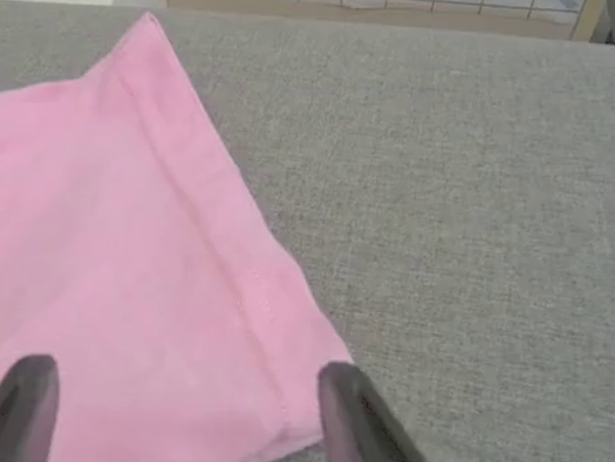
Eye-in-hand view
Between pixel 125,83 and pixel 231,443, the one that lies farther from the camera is pixel 125,83.
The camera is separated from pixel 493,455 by 17 centimeters.
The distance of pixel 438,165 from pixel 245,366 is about 10 centimeters.
